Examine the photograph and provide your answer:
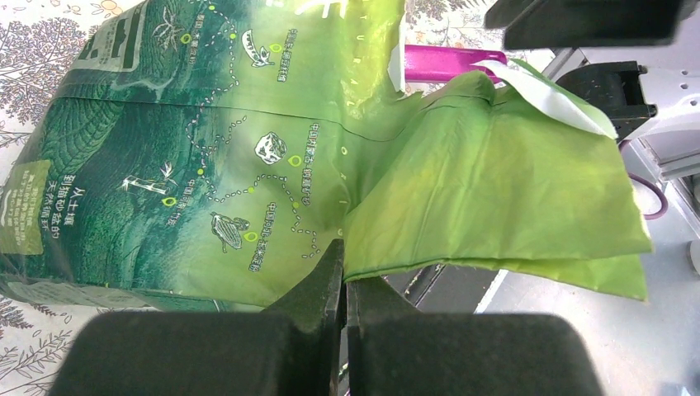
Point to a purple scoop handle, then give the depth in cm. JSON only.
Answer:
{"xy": [446, 63], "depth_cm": 22.9}

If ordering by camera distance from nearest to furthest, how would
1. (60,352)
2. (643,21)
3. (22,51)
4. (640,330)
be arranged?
1. (643,21)
2. (60,352)
3. (22,51)
4. (640,330)

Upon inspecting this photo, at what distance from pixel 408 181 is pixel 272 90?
0.294 ft

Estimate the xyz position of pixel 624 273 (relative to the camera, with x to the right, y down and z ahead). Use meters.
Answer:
(0.074, 0.020, 0.096)

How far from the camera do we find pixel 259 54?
0.174 metres

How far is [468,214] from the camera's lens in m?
0.109

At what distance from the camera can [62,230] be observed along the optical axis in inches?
5.99

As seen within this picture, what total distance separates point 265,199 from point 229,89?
5.7 centimetres

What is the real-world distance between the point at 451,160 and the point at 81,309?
26.7 cm

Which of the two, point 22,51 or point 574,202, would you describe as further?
point 22,51

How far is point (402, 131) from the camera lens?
158 millimetres

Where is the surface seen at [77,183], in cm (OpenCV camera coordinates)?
(-12.3, -0.8, 15.7)

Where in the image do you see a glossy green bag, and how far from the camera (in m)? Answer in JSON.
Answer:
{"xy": [248, 148], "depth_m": 0.160}

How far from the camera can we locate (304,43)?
0.178 m

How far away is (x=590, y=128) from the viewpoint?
114 mm

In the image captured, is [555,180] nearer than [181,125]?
Yes

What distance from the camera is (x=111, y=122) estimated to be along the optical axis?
166 millimetres

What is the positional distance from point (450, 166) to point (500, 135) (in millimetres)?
22

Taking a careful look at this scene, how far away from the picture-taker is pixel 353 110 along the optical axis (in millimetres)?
172
